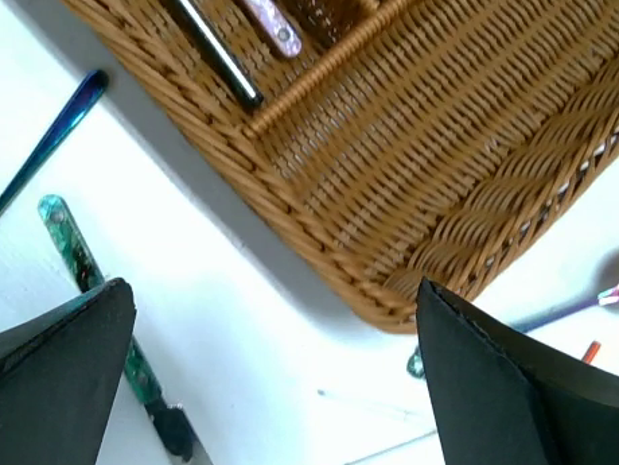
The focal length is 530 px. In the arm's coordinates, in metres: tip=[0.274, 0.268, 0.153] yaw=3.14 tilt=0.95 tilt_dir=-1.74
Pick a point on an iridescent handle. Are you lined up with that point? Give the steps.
Iridescent handle: pixel (61, 225)
Spot straight below the gripper: (228, 275)
Offset right in the image ≈ -0.084 m
Offset up in the image ≈ 0.025 m
Image right, in the arm's axes = (cos(yaw), sin(yaw)) = (cos(3.14), sin(3.14)) = (-1.000, 0.002)
Image up, in the arm's axes = (-sin(yaw), cos(yaw)) = (-0.002, -1.000)
Move = offset right * image right + offset up * image up = -0.084 * (-1.000, 0.002) + 0.025 * (-0.002, -1.000) = (0.084, -0.025) m
Goal = tip + move = (0.274, 0.268) + (0.084, -0.025) = (0.358, 0.243) m
Distance to move = sqrt(0.084^2 + (-0.025)^2) = 0.088 m
Lined up (within 0.02 m)? 0.088 >= 0.02, so no
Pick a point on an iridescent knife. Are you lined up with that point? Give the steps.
Iridescent knife: pixel (190, 458)
Spot straight below the gripper: (228, 275)
Offset right in the image ≈ -0.020 m
Offset up in the image ≈ -0.097 m
Image right, in the arm's axes = (cos(yaw), sin(yaw)) = (cos(3.14), sin(3.14)) = (-1.000, 0.002)
Image up, in the arm's axes = (-sin(yaw), cos(yaw)) = (-0.002, -1.000)
Move = offset right * image right + offset up * image up = -0.020 * (-1.000, 0.002) + (-0.097) * (-0.002, -1.000) = (0.020, 0.097) m
Goal = tip + move = (0.274, 0.268) + (0.020, 0.097) = (0.294, 0.365) m
Distance to move = sqrt(0.020^2 + 0.097^2) = 0.099 m
Lined up (within 0.02 m)? 0.099 >= 0.02, so no
